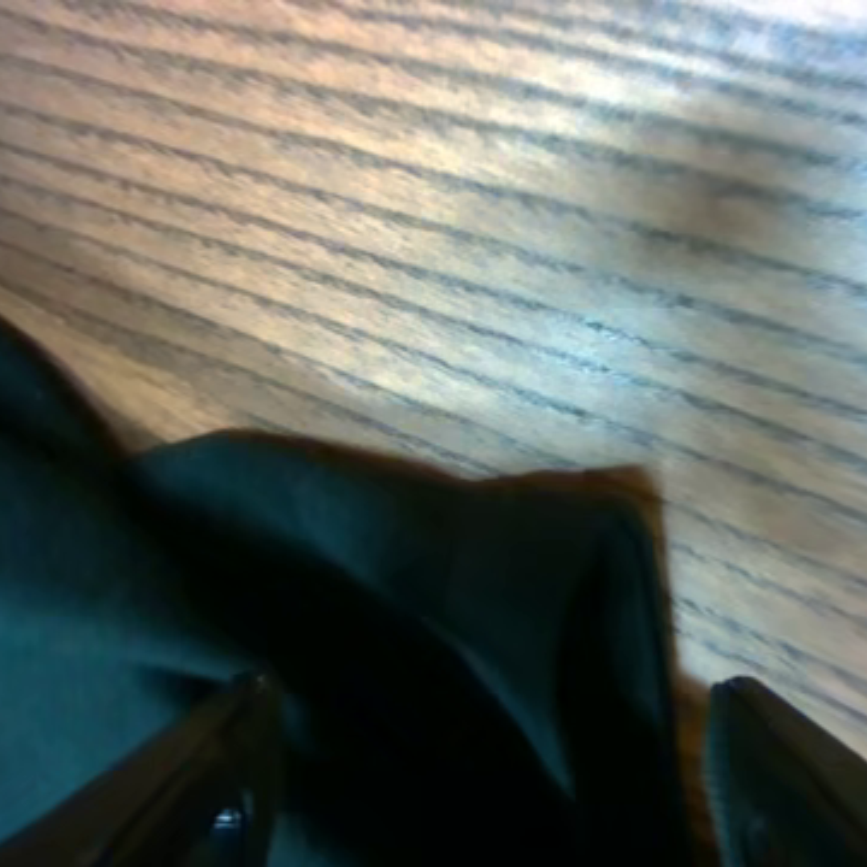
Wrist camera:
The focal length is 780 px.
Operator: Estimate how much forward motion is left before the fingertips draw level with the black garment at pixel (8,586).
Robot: Estimated 26 mm.
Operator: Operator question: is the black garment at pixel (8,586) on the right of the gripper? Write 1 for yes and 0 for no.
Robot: 0
